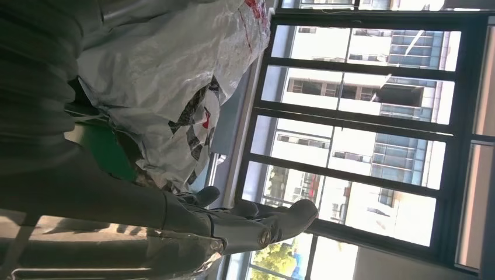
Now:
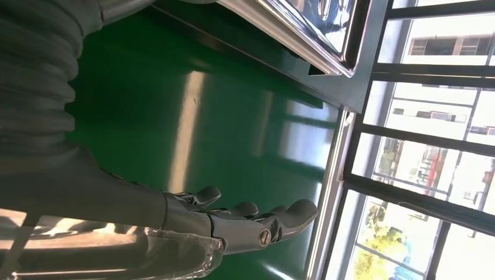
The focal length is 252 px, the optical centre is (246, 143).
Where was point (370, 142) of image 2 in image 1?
[258, 169]
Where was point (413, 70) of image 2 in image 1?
[288, 109]
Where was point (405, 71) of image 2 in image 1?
[283, 109]
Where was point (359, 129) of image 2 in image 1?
[248, 158]
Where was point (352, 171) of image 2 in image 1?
[243, 197]
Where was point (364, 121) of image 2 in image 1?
[251, 151]
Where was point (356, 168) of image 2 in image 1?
[246, 193]
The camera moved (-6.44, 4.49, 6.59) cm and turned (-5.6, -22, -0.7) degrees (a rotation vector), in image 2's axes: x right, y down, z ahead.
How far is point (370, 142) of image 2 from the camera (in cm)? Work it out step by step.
Match in image 1: (258, 169)
Lens distortion: small
Corrected for the turn = (258, 169) rotated by (5.6, 22, 0.7) degrees = (362, 146)
Parallax in x = 362 - 370 = -8 px, too small to triangulate
Estimated depth ~ 270.4 cm
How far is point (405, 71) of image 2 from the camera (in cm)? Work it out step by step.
Match in image 1: (283, 109)
Lens distortion: small
Corrected for the turn = (283, 109) rotated by (5.6, 22, 0.7) degrees = (396, 77)
Parallax in x = 396 - 405 = -9 px, too small to triangulate
Estimated depth ~ 254.9 cm
